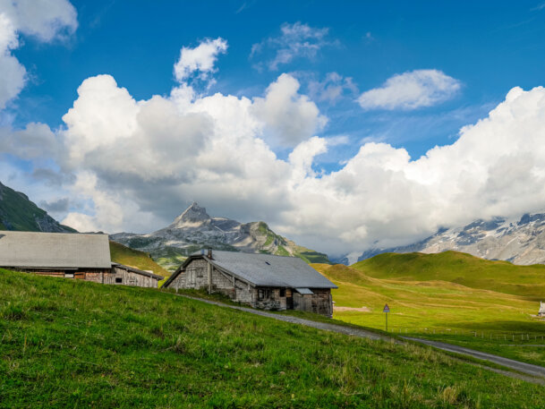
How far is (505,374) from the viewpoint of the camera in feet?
82.3

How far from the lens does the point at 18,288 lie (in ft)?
65.0

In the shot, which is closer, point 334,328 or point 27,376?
point 27,376

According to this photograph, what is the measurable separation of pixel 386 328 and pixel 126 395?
219ft

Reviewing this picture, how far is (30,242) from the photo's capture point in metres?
59.8

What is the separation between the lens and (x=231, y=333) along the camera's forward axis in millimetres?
17488

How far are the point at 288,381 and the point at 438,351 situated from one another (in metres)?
24.0

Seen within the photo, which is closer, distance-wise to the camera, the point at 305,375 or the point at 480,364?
the point at 305,375

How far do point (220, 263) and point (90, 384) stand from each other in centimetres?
4914

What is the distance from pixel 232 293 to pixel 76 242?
26.3m

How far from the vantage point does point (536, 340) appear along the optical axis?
7207cm

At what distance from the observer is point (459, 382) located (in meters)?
15.8

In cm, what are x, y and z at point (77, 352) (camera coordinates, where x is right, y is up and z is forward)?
(-542, -412, 1129)

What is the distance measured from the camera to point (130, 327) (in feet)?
49.4

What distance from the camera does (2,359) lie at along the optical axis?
983 centimetres

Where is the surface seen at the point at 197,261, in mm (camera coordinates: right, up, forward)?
(-11495, -8859, 61782)

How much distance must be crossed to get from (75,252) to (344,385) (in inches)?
2239

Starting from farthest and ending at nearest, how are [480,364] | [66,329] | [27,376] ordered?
1. [480,364]
2. [66,329]
3. [27,376]

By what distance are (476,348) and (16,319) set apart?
164 feet

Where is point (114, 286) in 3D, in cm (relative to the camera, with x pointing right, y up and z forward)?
(-1366, -715, 3495)

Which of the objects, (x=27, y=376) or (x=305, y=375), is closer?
(x=27, y=376)

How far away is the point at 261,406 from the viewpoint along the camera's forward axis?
31.5ft

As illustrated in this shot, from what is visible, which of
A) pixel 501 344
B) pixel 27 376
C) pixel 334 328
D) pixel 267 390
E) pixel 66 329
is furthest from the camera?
pixel 501 344
